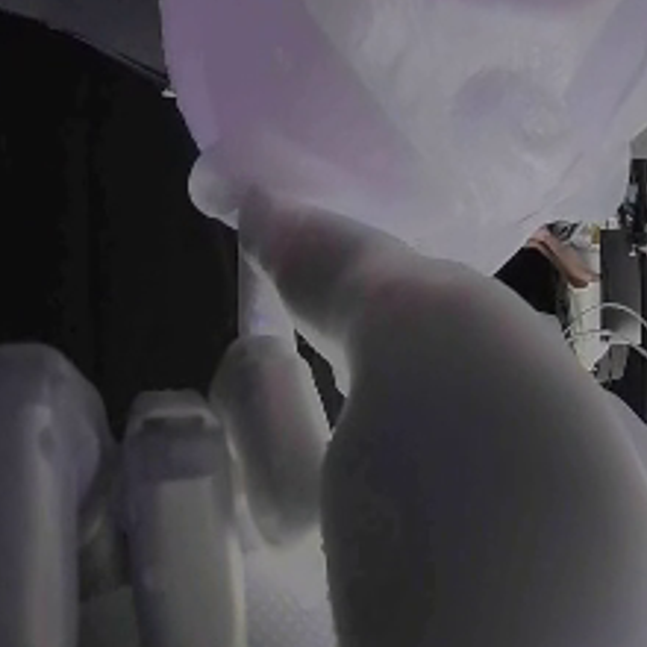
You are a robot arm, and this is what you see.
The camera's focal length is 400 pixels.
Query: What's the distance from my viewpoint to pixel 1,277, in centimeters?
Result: 42.8 cm.
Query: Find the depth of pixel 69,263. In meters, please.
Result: Close to 0.529 m.
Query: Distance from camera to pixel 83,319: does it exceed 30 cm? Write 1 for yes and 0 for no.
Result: 1
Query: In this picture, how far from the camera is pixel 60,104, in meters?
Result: Estimated at 0.493 m.
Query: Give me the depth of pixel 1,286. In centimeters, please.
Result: Around 42.9 cm.
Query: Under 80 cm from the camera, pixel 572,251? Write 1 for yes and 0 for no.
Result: 0
